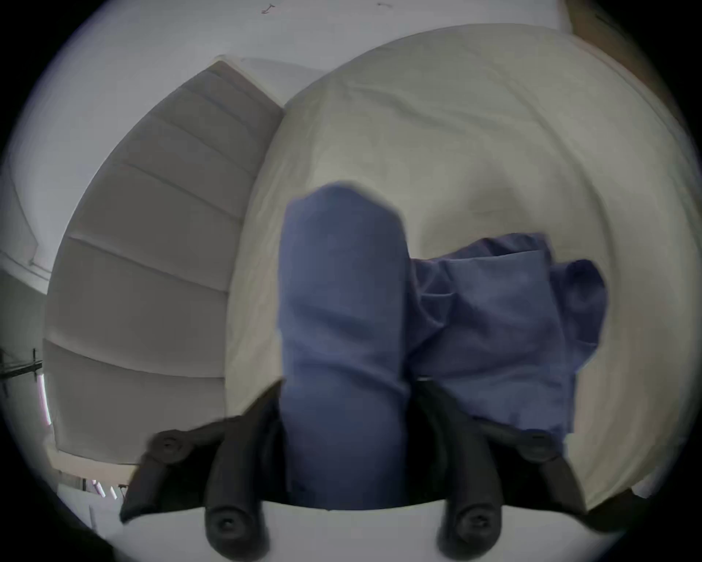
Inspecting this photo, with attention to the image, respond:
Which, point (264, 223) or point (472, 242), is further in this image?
point (264, 223)

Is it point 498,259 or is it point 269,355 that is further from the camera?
point 269,355

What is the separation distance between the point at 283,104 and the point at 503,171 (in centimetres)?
90.8

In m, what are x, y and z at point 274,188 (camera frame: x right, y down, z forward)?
(-0.151, -0.182, 0.364)

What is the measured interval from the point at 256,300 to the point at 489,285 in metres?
0.295

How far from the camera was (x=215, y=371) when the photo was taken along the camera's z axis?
29.8cm

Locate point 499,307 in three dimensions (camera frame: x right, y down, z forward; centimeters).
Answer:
(10.6, 1.9, 12.5)

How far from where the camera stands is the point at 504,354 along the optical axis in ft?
0.391

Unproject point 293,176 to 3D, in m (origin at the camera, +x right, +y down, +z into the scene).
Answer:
(-0.105, -0.191, 0.336)

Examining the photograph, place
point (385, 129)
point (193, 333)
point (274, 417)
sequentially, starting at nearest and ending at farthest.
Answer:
point (274, 417)
point (385, 129)
point (193, 333)

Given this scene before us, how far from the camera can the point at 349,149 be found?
27.0cm

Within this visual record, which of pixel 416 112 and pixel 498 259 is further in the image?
pixel 416 112

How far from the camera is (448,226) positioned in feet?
0.540

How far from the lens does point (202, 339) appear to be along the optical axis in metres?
0.293

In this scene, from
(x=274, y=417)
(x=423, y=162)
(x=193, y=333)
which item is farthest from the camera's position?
(x=193, y=333)

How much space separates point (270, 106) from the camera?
1.808ft

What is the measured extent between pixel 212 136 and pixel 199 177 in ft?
0.450

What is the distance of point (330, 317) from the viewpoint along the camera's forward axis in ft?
0.264

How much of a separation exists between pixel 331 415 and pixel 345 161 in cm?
29.8

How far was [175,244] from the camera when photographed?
0.275 meters

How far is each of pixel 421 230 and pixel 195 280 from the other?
36.5cm

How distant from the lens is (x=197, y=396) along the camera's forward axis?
0.845ft

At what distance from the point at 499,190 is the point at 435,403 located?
17.9cm
